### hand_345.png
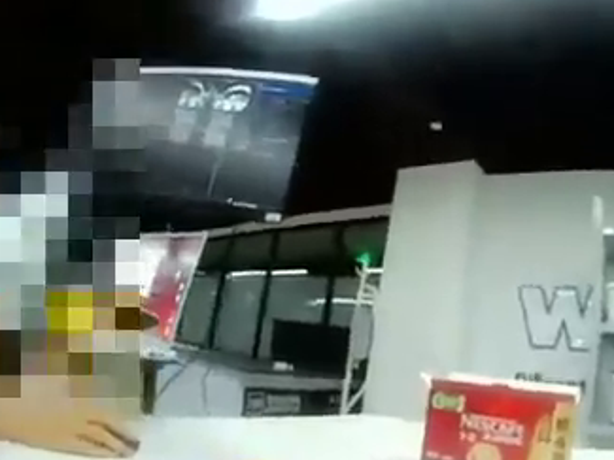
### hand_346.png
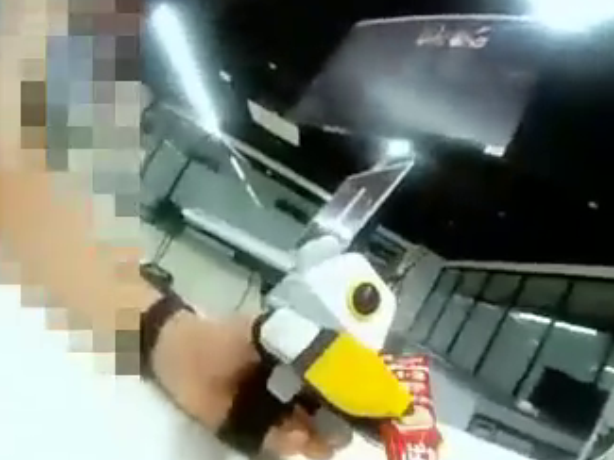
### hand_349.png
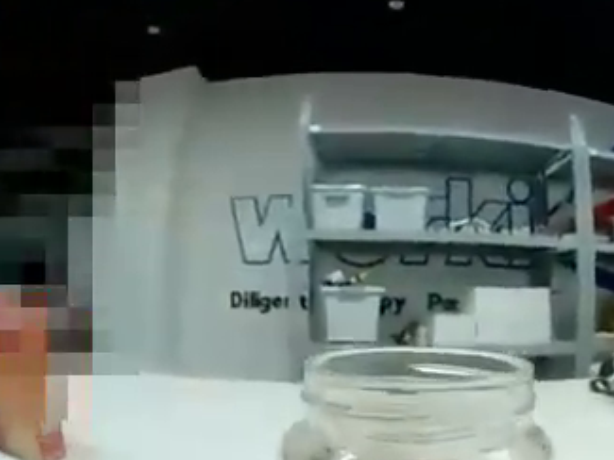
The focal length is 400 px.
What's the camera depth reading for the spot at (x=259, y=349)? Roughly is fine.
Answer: Its depth is about 2.5 m.
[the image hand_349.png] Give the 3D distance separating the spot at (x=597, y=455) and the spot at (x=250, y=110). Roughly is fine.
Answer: My estimate is 2.8 m.
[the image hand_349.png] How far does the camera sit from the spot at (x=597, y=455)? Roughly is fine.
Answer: 0.3 m.
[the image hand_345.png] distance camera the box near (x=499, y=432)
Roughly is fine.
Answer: The box near (x=499, y=432) sits about 0.5 m away.
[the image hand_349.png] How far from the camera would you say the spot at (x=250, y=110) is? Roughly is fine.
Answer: The depth is 2.8 m.
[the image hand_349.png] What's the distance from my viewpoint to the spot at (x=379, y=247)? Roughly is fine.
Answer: 2.5 m, roughly.
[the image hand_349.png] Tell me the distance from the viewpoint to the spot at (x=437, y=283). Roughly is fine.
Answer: It's 2.4 m away.
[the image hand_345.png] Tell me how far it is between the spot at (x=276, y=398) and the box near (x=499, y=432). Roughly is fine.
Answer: Roughly 2.1 m in a straight line.
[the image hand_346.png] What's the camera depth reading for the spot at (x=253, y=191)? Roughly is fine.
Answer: It's roughly 5.3 m from the lens.
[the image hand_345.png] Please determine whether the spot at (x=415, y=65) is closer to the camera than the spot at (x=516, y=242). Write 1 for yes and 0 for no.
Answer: 1
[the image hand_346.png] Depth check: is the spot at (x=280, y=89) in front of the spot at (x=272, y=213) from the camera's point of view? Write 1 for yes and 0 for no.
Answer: 1
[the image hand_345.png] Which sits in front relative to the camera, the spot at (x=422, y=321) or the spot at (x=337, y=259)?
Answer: The spot at (x=422, y=321) is closest.
